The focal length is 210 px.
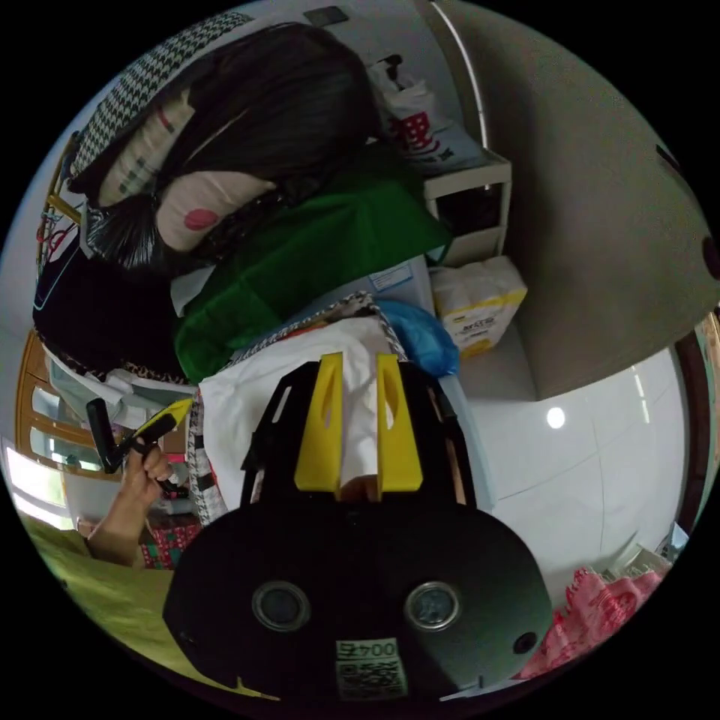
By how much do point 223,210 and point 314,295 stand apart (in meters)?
0.31

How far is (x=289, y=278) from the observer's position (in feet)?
1.48

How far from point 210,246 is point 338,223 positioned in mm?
357

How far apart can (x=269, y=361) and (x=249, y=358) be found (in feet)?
0.24

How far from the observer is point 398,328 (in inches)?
22.65

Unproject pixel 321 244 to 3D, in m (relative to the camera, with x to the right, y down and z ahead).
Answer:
(-0.074, -0.248, 0.386)

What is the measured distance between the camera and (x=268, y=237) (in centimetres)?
40.0

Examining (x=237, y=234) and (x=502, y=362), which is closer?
(x=237, y=234)

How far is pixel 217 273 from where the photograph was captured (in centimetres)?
47.4

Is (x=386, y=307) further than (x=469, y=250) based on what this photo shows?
No

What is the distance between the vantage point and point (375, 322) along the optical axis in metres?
0.41

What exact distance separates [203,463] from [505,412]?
1692 millimetres

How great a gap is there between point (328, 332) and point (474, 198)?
2.497ft

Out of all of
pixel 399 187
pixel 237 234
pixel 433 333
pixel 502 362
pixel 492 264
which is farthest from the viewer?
pixel 502 362

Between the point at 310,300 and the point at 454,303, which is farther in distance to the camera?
the point at 454,303

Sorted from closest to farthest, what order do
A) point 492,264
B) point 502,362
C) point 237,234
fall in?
point 237,234, point 492,264, point 502,362

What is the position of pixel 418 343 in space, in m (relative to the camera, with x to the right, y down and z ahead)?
(0.176, -0.062, 0.585)

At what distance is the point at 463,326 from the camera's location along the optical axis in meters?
0.95

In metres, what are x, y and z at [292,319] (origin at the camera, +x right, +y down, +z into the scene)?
(-0.180, -0.128, 0.556)

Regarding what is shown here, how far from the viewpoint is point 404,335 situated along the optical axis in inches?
22.83

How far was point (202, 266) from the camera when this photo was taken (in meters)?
0.45

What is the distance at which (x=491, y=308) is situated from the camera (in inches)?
32.61

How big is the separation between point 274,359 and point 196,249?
38.3 centimetres
